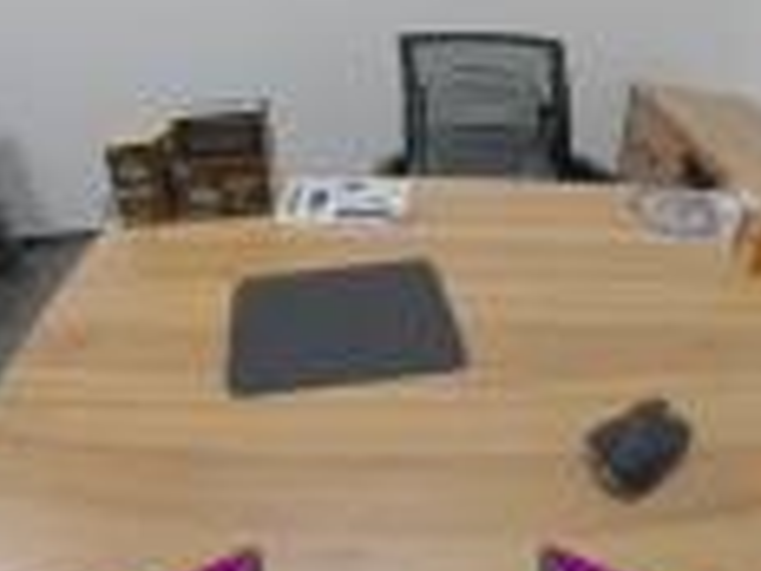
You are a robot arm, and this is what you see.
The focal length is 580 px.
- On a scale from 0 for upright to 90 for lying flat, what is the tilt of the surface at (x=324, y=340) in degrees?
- Approximately 89°
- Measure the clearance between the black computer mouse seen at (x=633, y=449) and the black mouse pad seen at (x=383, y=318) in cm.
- Approximately 16 centimetres
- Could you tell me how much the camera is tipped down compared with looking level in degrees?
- Approximately 36°
